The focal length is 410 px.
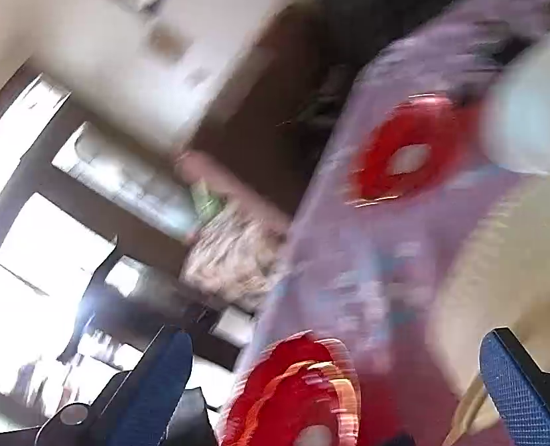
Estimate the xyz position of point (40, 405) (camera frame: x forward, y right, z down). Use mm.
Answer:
(2546, -1868, 1383)

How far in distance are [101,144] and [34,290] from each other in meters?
1.35

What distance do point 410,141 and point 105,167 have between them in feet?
10.64

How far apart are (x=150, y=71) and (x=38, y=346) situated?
222.5cm

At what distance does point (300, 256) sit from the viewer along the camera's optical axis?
1.845 feet

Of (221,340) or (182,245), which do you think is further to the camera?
(182,245)

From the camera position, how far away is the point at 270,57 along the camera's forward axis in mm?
1648

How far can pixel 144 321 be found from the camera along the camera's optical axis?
1.10m

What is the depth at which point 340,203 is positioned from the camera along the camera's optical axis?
0.55 metres

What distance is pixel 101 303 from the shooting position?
1072mm

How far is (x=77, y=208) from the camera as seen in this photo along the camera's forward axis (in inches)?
120.06

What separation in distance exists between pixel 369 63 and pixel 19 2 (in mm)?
2851

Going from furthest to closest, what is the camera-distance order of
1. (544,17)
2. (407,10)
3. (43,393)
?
(43,393) → (407,10) → (544,17)

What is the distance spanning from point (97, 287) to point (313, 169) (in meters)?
0.92

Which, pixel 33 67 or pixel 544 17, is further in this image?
pixel 33 67

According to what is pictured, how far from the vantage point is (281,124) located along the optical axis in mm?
1579

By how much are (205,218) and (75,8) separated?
6.295 ft

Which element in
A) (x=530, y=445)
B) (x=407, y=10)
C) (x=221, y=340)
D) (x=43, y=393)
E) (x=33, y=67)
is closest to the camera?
(x=530, y=445)

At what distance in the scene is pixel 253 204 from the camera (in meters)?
1.59

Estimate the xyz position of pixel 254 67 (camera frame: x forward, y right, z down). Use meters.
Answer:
(1.617, -0.099, -0.645)

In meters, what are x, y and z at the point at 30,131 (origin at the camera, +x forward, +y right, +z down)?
(2.979, -2.127, -0.758)

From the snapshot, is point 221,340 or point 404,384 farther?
point 221,340

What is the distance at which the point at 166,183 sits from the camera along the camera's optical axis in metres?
3.49
